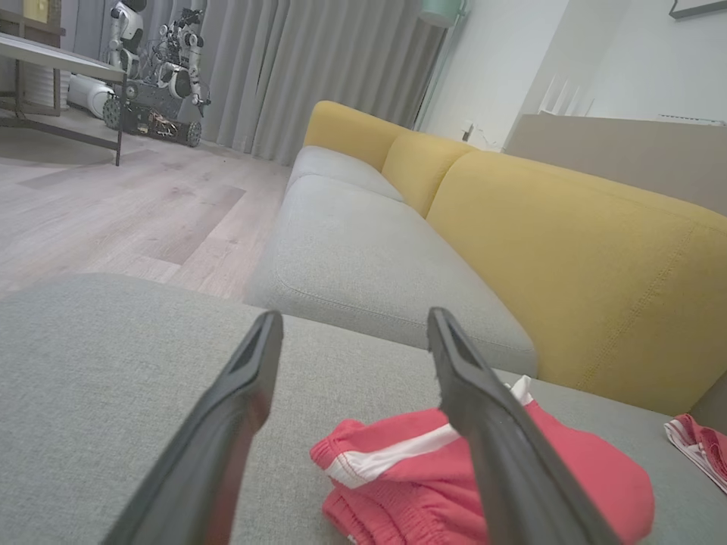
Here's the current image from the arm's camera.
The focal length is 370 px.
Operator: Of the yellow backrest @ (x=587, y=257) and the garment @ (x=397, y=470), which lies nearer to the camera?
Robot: The garment.
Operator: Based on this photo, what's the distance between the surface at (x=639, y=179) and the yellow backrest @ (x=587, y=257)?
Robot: 0.52 m.
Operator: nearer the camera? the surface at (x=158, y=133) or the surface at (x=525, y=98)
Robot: The surface at (x=525, y=98).
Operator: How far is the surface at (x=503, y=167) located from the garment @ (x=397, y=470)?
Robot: 1.18 m.
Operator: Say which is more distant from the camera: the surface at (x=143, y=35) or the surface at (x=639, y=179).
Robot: The surface at (x=143, y=35).
